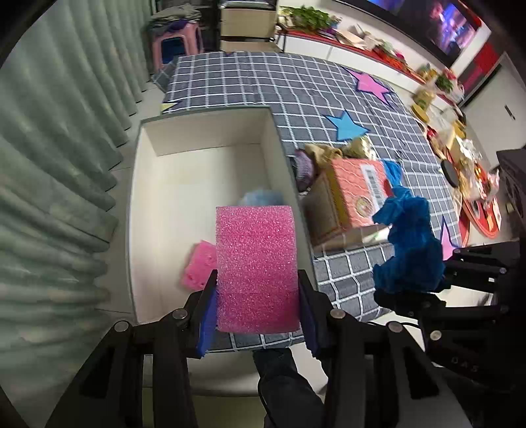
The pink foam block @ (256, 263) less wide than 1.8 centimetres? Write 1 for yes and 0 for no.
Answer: 0
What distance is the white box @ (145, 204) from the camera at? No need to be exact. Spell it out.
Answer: twenty-five centimetres
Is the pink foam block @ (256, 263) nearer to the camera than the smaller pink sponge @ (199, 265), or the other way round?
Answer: the pink foam block
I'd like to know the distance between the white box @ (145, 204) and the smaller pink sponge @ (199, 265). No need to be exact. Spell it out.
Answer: twelve centimetres
